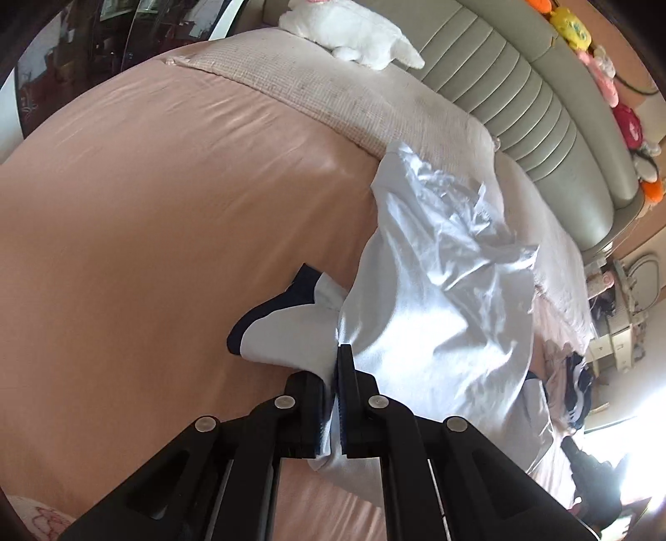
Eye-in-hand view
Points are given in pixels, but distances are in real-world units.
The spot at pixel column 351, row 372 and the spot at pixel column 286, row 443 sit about 1.6 in from each other.
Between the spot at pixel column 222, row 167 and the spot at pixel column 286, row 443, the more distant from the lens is the spot at pixel column 222, row 167.
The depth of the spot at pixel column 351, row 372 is 3.8 in.
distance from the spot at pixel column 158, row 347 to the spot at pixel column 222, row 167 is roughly 7.1 in
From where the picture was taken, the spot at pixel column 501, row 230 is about 14.2 in away.
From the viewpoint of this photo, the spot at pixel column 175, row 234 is 7.0 in away.
